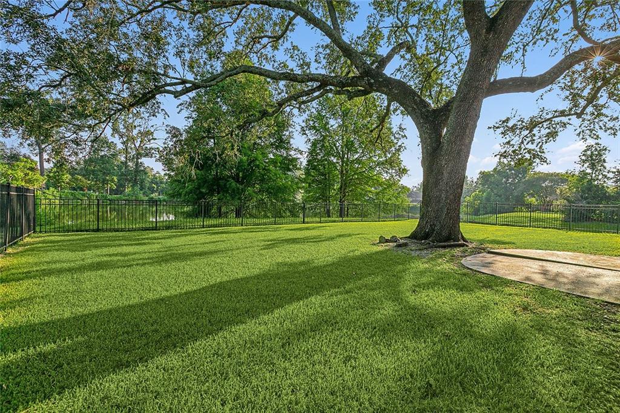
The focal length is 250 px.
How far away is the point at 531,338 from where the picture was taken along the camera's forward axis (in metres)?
2.08

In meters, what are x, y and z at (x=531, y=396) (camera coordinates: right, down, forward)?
(1.31, 1.12, 1.46)

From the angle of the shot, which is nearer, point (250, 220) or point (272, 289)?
point (272, 289)

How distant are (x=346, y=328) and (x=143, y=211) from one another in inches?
726

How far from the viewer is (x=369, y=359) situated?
1797mm

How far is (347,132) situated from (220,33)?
9.71 metres

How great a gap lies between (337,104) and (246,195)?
998cm

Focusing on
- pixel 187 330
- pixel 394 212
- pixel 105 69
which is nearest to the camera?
pixel 187 330

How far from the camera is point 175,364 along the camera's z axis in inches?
68.7

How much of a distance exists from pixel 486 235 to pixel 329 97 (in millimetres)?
10294

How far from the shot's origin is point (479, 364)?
1.77 meters

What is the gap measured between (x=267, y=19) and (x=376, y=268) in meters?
10.4

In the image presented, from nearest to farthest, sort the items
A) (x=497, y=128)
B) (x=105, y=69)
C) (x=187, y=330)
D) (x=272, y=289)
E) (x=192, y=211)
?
1. (x=187, y=330)
2. (x=272, y=289)
3. (x=105, y=69)
4. (x=497, y=128)
5. (x=192, y=211)

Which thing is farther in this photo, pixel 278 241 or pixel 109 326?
pixel 278 241

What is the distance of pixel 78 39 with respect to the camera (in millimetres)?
6246

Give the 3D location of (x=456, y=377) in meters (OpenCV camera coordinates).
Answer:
(0.96, 1.11, 1.62)

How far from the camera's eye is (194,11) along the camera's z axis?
754 centimetres

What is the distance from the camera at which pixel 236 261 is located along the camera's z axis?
195 inches

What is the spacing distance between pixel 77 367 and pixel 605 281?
603cm

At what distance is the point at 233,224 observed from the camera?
542 inches

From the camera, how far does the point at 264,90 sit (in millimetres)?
10438

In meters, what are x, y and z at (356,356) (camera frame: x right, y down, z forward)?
(0.35, 1.11, 1.84)

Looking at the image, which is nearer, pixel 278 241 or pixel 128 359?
pixel 128 359
